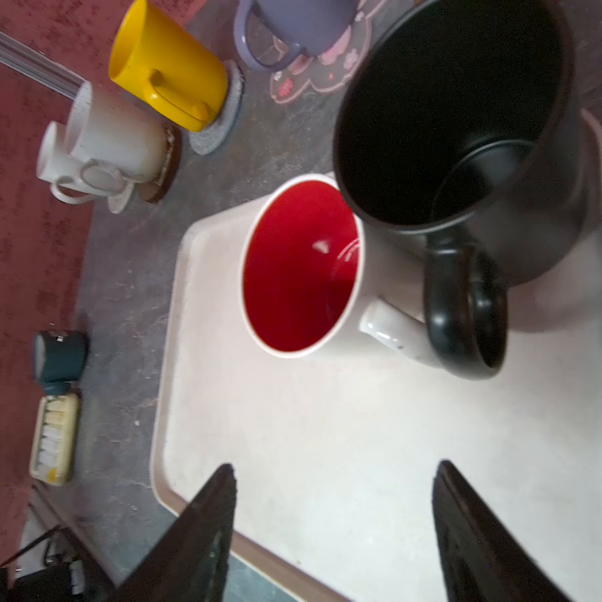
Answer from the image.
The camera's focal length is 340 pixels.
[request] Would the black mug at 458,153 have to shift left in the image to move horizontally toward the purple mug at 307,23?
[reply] Yes
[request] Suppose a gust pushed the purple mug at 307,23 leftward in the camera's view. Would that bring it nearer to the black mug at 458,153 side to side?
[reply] No
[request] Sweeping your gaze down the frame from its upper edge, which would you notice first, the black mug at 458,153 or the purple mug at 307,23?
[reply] The purple mug
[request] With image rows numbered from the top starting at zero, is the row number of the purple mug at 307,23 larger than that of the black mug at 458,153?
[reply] No
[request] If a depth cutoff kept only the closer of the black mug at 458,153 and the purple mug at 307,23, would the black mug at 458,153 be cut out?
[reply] No
